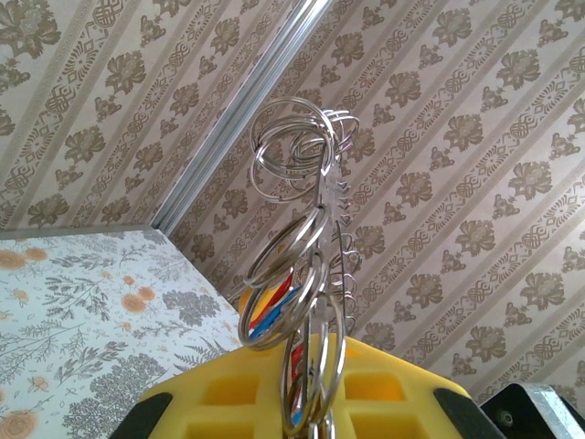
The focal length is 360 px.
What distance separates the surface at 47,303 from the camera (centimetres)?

Around 48.2 centimetres

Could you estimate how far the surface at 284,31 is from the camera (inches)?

Around 29.5 inches

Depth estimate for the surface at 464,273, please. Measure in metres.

Around 0.659 metres

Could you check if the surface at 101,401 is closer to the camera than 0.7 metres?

Yes

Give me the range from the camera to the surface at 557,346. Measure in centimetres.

Around 61.1 centimetres

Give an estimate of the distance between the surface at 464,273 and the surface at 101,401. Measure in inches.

Around 23.9 inches

